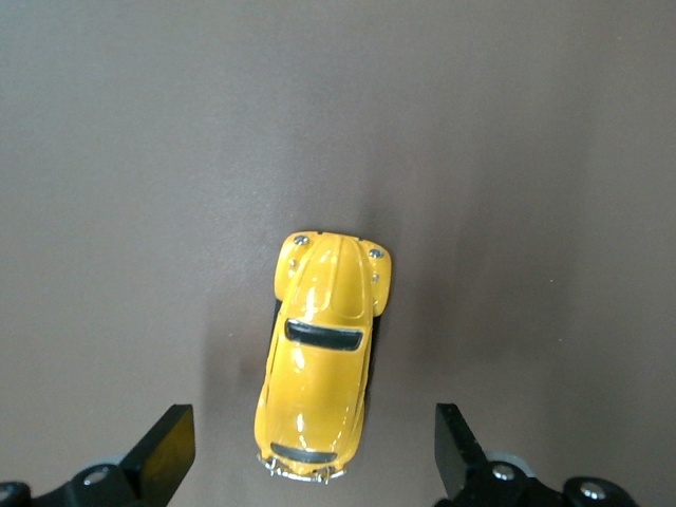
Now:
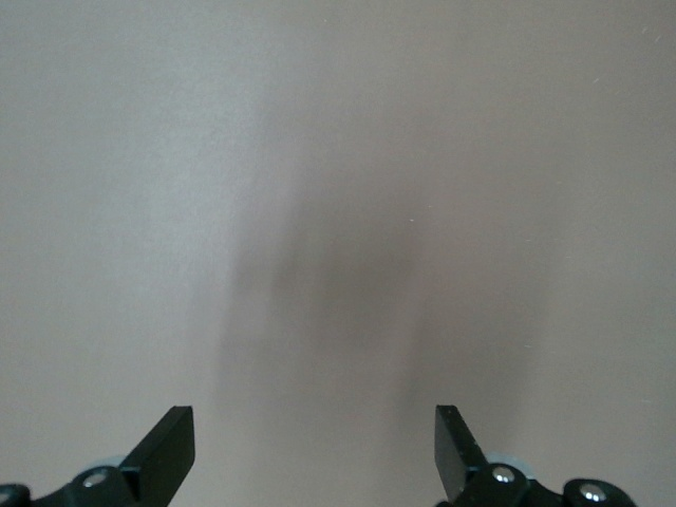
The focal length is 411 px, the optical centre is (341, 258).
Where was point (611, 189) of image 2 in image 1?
out of view
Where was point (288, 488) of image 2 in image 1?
out of view
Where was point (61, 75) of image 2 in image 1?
out of view
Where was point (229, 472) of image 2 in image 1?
out of view
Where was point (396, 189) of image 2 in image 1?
out of view
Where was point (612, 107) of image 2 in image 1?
out of view
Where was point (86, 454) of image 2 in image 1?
out of view
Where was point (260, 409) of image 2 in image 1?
out of view
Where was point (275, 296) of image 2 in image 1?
out of view
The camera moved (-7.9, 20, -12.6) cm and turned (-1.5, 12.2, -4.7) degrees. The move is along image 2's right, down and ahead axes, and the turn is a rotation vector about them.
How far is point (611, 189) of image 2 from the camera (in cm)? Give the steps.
In image 1: out of view, so can't triangulate
Depth ≈ 35.7 cm
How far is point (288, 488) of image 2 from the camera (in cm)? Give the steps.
In image 1: out of view, so can't triangulate
Depth ≈ 33.0 cm
